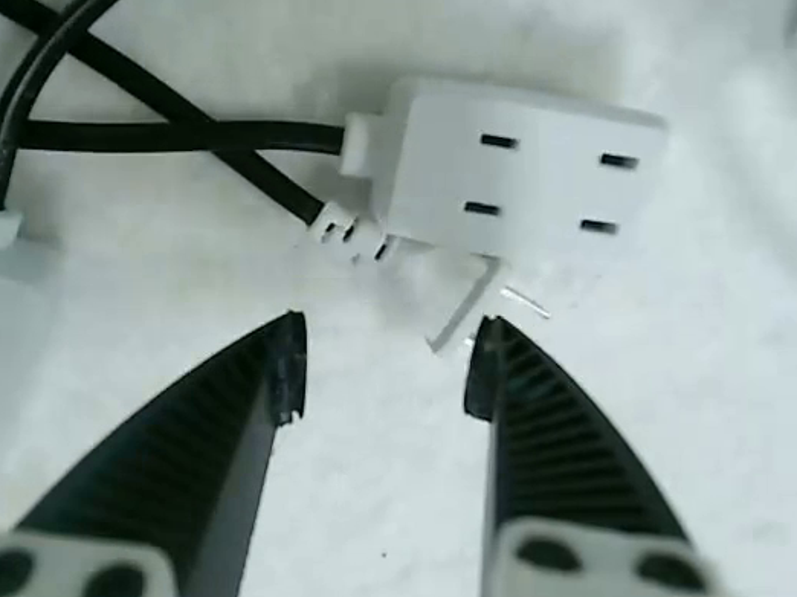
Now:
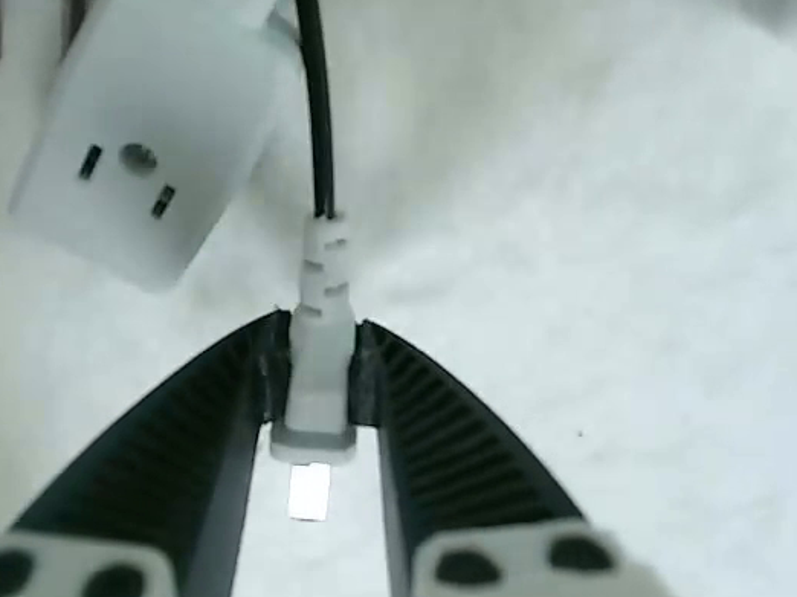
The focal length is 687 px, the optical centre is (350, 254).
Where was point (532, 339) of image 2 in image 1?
[309, 469]
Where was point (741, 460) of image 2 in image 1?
hidden
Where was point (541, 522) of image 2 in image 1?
on the gripper
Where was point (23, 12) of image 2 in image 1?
out of view
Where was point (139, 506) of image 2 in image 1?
on the gripper
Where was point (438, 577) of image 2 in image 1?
on the gripper
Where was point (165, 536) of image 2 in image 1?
on the gripper
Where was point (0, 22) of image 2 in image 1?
out of view
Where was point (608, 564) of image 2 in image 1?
on the gripper
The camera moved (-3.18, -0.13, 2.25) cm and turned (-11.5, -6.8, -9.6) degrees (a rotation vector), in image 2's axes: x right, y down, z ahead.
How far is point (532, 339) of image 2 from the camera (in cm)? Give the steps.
In image 1: (309, 469)
Lens distortion: small
With the camera's turn undone = (309, 469) rotated by (11.5, 6.8, 9.6) degrees = (368, 322)
Disparity in x = 368 - 532 = -164 px
Pixels from centre = 368 - 350 = 18 px
Depth = (focal length * move right - pixels from centre * move ahead) / disparity = (687 * (-3.18) - 18 * 2.25) / (-164) = (-2184.66 - 40.5) / (-164) = -2225.16 / (-164) = 13.6 cm
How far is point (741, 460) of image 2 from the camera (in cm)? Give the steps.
In image 1: hidden, so can't triangulate
Depth ≈ 15.0 cm
